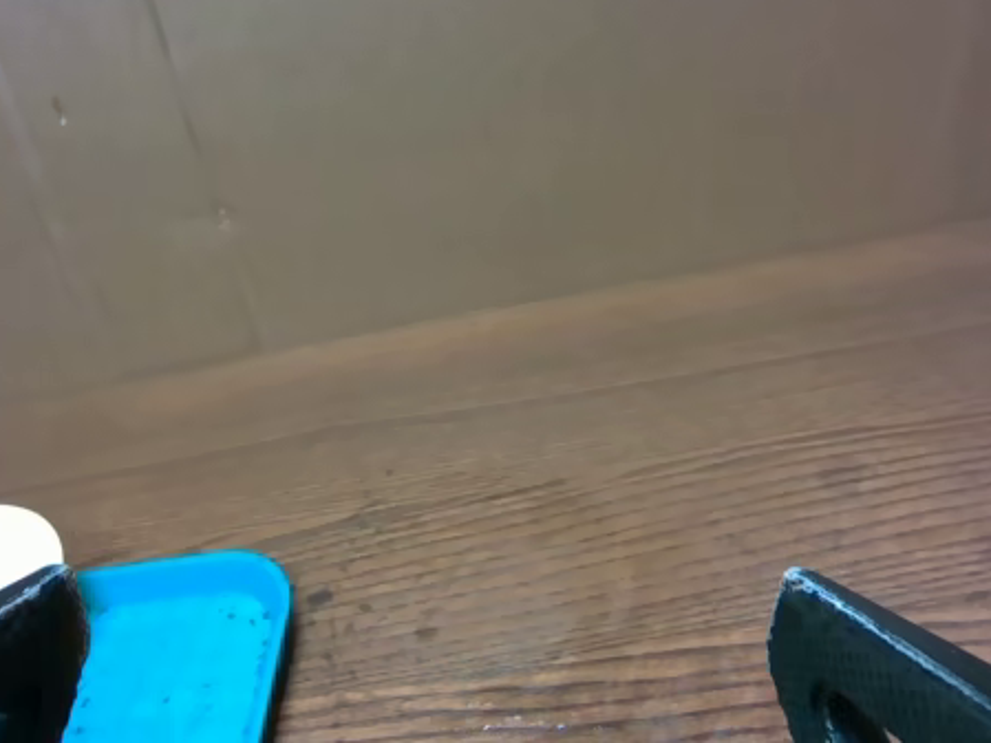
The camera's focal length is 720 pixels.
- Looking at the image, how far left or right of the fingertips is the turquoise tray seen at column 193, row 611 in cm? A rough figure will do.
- left 12 cm
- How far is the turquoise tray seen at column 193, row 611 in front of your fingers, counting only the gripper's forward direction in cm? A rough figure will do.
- 20 cm
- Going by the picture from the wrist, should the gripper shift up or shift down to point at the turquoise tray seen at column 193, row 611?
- down
